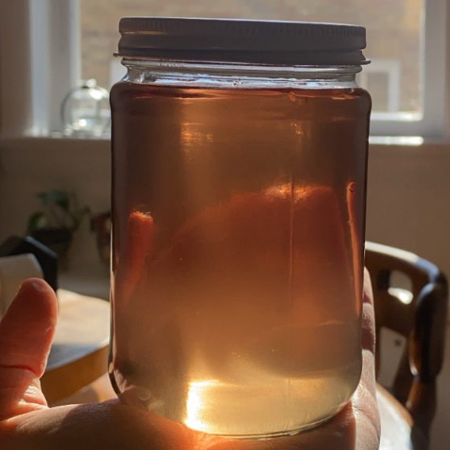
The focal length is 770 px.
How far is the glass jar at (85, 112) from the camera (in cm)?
213.7
